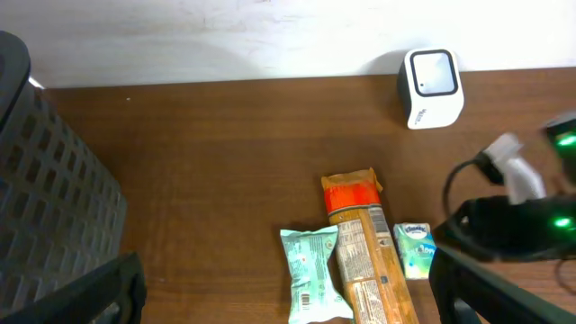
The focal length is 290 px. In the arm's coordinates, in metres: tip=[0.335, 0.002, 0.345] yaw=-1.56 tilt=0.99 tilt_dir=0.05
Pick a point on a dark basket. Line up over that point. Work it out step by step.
Dark basket: at (45, 190)
Where the gripper would land: (302, 317)
Gap right in the image ≈ -0.262 m
Gap up in the image ≈ 0.106 m
Image right, in the arm's axes = (cos(yaw), sin(yaw)) = (cos(-1.56), sin(-1.56)) = (0.011, -1.000)
Image up, in the arm's axes = (-sin(yaw), cos(yaw)) = (1.000, 0.011)
Move = gap right × image right + gap up × image up = -0.262 × (0.011, -1.000) + 0.106 × (1.000, 0.011) = (0.103, 0.263) m
Target = tip + move = (0.335, 0.002) + (0.103, 0.263) = (0.438, 0.265) m
Length of the move = √(0.103² + 0.263²) = 0.282 m
Already lined up (within 0.02 m)? 0.282 ≥ 0.02, so no
